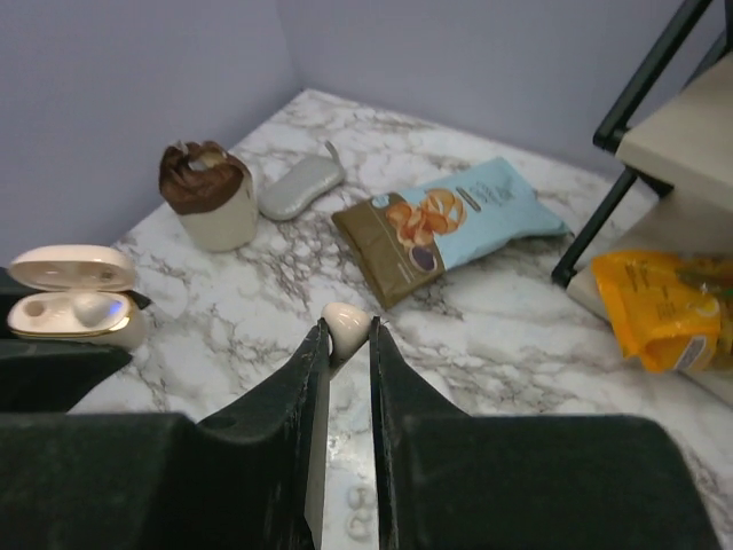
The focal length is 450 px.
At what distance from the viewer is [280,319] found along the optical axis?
59.7cm

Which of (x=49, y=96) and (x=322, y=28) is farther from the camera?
(x=322, y=28)

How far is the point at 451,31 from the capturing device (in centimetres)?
67.0

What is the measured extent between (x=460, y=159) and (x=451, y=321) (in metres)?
0.311

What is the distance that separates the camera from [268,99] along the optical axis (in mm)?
917

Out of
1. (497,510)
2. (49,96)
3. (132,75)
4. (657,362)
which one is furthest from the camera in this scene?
(132,75)

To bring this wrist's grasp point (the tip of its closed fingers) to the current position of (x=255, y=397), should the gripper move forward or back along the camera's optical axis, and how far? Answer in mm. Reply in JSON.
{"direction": "back", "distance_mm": 59}

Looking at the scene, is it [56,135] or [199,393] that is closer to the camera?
[199,393]

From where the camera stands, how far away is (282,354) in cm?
56.9

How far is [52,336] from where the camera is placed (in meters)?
0.201

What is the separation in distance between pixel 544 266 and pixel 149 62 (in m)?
0.668

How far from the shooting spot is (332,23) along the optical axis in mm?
794

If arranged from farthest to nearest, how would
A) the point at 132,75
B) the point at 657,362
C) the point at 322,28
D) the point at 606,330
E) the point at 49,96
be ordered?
the point at 322,28, the point at 132,75, the point at 49,96, the point at 606,330, the point at 657,362

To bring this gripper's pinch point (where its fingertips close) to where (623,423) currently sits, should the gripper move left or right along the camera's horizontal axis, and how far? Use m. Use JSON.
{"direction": "right", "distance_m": 0.025}

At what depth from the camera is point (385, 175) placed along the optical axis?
741 millimetres

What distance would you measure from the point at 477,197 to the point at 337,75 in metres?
0.442

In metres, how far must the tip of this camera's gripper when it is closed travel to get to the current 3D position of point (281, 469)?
0.087

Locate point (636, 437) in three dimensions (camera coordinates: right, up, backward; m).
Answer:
(0.020, -0.012, -0.033)

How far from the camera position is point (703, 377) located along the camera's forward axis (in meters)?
0.456

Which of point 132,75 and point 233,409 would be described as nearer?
point 233,409

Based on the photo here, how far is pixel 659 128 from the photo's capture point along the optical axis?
1.249ft

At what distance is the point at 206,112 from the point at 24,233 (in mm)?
355

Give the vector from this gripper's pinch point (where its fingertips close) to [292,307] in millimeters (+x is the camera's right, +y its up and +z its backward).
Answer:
(-97, -21, -457)

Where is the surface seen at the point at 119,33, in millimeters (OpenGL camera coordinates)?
(-364, 355, -647)

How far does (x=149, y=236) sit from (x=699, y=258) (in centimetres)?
75.6

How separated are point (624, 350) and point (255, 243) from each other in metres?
0.508

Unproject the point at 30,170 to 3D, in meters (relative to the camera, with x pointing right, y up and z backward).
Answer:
(-0.477, 0.151, -0.624)
